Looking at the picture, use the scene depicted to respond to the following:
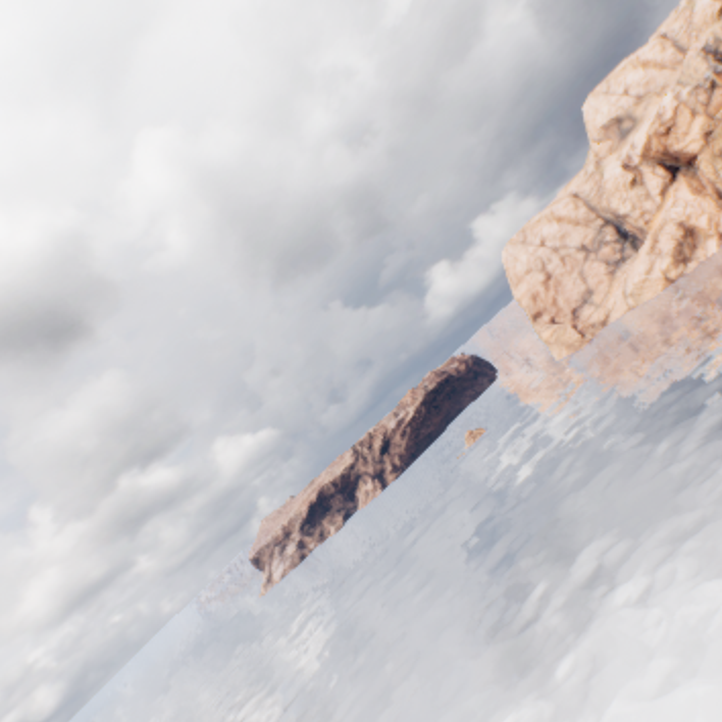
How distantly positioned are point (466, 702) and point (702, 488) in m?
27.1

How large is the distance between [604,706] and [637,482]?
2868 cm

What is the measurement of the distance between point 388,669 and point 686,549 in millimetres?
38670

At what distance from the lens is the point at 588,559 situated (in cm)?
5934

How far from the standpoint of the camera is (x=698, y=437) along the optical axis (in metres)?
63.3

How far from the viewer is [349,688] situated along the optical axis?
77457 millimetres

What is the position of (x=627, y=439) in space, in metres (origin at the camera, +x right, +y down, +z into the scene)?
(31.39, 9.45, 76.74)

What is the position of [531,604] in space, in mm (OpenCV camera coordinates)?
(16093, 23080, 60311)

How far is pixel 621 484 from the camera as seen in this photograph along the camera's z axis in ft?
222

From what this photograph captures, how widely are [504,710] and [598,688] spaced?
920 centimetres

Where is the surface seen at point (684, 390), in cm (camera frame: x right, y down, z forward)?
(3762, 366, 7617)

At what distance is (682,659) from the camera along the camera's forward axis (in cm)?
3950

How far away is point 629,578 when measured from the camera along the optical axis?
51.5 metres

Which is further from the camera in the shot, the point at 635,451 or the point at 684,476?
the point at 635,451

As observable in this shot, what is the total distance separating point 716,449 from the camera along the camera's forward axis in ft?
192

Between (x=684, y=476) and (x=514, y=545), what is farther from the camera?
(x=514, y=545)

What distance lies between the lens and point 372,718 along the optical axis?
6552 centimetres

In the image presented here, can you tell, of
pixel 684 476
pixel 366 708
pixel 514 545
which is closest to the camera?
pixel 684 476

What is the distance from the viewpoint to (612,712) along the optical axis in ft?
131

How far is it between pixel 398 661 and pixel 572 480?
98.3 ft

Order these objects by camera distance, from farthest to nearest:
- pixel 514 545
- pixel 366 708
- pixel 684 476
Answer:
pixel 514 545 → pixel 366 708 → pixel 684 476

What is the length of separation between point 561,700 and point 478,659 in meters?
15.1

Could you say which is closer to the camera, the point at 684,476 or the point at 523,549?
the point at 684,476
